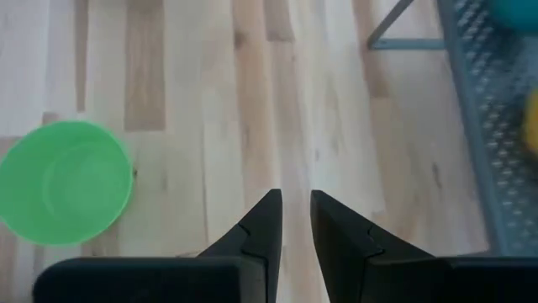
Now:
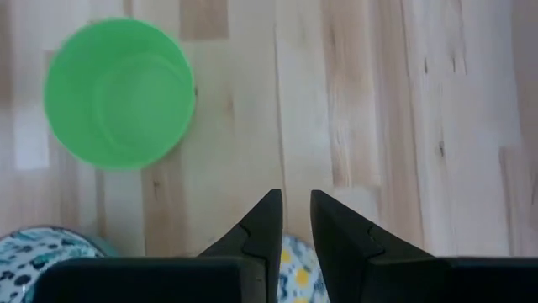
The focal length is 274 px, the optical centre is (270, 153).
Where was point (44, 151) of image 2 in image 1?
out of view
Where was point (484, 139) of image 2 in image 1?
[360, 207]
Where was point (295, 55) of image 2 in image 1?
[218, 145]
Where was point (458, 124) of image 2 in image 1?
[341, 196]
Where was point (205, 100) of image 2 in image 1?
[143, 180]
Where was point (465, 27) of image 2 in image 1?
[342, 126]
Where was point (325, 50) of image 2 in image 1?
[242, 142]
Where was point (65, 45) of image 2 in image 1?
[22, 141]
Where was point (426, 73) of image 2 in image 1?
[317, 161]
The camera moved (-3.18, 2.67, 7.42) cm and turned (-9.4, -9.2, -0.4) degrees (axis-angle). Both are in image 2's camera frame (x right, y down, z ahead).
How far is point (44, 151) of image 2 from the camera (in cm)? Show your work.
Same point in image 1: out of view, so can't triangulate
Depth by eye ≈ 25.2 cm
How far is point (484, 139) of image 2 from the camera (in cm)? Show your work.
Same point in image 1: (360, 207)
Lens distortion: small
Without the rotation = (360, 207) rotated by (9.4, 9.2, 0.4) degrees = (409, 164)
Shift in x = 409 − 484 = -75 px
Pixels from centre = 409 − 270 = 139 px
Depth = (focal length × move right − pixels from centre × move ahead) ÷ shift = (274 × (-3.18) − 139 × 7.42) ÷ (-75) = (-871.32 − 1031.38) ÷ (-75) = -1902.7 ÷ (-75) = 25.4 cm
